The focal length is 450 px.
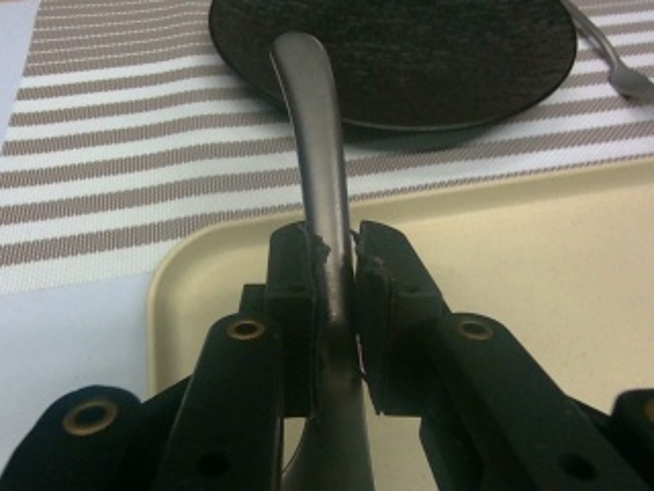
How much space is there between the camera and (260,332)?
0.07 meters

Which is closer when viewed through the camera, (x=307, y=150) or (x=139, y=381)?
(x=307, y=150)

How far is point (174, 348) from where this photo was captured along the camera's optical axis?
0.16m

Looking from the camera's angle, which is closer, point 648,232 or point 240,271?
point 240,271

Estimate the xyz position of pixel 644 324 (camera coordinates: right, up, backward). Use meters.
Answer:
(0.122, -0.030, -0.180)

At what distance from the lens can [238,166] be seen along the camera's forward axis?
0.709ft

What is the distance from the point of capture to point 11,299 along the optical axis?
0.17m

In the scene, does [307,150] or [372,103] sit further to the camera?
[372,103]

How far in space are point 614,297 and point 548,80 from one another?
0.377 ft

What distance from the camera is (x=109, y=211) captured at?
19.6cm

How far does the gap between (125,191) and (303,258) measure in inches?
5.89

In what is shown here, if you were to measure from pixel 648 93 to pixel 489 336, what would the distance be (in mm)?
270

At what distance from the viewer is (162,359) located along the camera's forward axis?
149mm

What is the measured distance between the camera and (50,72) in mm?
251

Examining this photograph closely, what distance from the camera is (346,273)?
99 mm

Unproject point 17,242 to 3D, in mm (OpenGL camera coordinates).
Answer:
(-136, 1, -184)

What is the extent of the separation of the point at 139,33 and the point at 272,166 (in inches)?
5.90

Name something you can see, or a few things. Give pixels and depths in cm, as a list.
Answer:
- tray (577, 287): 18.7 cm
- slim metal utensil (315, 134): 11.6 cm
- dark round plate (432, 50): 26.7 cm
- striped placemat (125, 154): 21.7 cm
